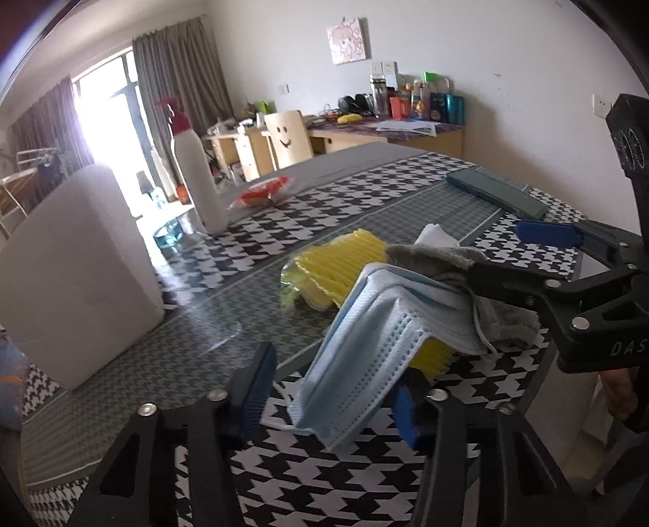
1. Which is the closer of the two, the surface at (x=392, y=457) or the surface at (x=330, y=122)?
the surface at (x=392, y=457)
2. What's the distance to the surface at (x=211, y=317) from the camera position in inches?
7.8 inches
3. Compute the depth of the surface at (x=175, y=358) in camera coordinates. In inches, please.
6.6 inches
